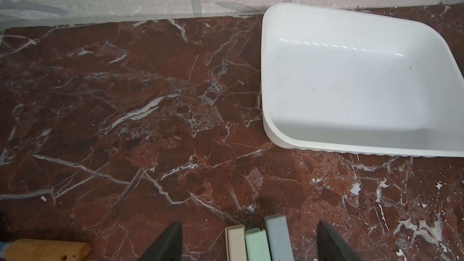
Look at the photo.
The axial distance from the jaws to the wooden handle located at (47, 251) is 7.6 cm.
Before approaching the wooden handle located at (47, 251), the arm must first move 23.1 cm left and 14.1 cm down.
